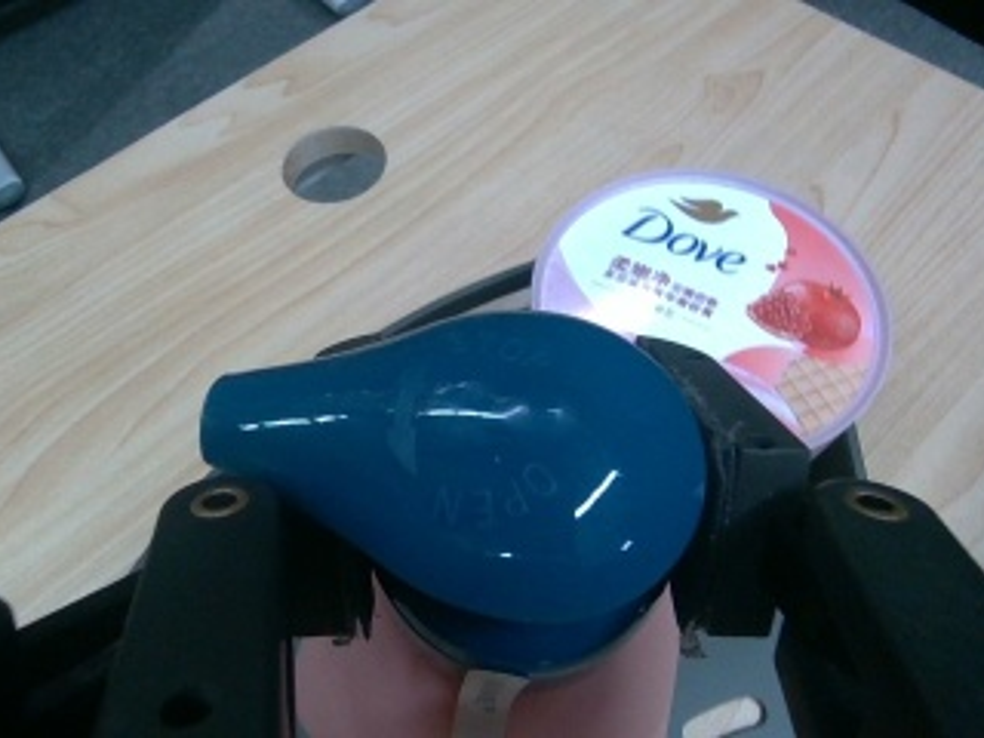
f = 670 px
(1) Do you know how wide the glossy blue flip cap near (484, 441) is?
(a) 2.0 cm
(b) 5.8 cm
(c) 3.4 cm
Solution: c
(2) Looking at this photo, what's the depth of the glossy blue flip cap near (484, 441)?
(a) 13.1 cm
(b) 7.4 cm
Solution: b
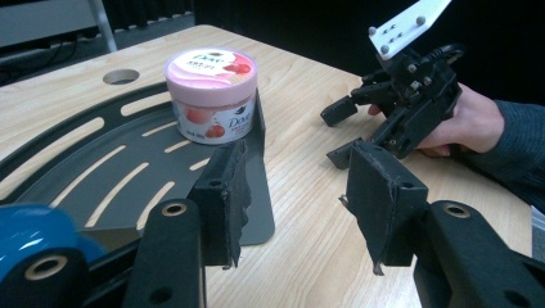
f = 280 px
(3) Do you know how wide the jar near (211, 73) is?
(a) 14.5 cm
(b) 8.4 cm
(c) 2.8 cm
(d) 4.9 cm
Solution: b
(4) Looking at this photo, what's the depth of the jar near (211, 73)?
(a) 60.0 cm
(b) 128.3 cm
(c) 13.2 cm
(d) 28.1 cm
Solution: d
